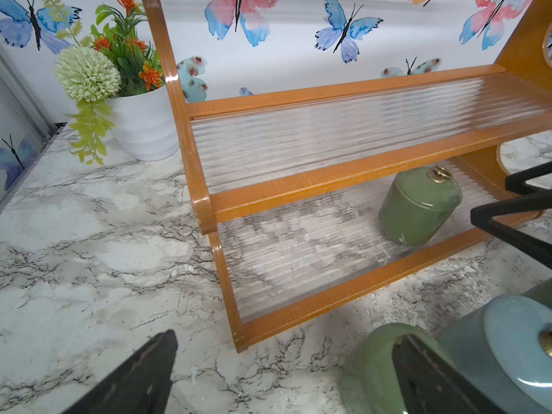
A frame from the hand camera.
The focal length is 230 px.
Which one is more in the foreground, the spot at pixel (462, 321) or the spot at pixel (137, 325)? Reply in plain English. Checking the spot at pixel (462, 321) against the spot at pixel (137, 325), the one with less depth is the spot at pixel (462, 321).
Of the spot at pixel (518, 335) and the spot at pixel (139, 110), which lies nearer to the camera? Reply in plain English. In the comparison between the spot at pixel (518, 335) and the spot at pixel (139, 110), the closer to the camera is the spot at pixel (518, 335).
From where this photo was taken, how far away is the spot at pixel (312, 58)? Use millimeters. Reply in plain English. The distance from the camera to the spot at pixel (312, 58) is 499mm.
I'm wondering how far the spot at pixel (518, 335) is from the spot at pixel (139, 110). Use millimeters. Reply in plain English. Measured point to point, the spot at pixel (139, 110) and the spot at pixel (518, 335) are 472mm apart.
What depth does the camera see the spot at pixel (55, 374) at? Use millimeters. Reply in plain English. From the viewpoint of this photo, the spot at pixel (55, 374) is 221mm away.
What is the depth value of the spot at pixel (239, 343)? Use millimeters. Reply in plain English. Measured from the camera, the spot at pixel (239, 343) is 218mm away.
how far apart the spot at pixel (239, 343) and the spot at pixel (462, 321)
Use millimeters. Reply in plain English. The straight-line distance between the spot at pixel (239, 343) and the spot at pixel (462, 321) is 215mm.
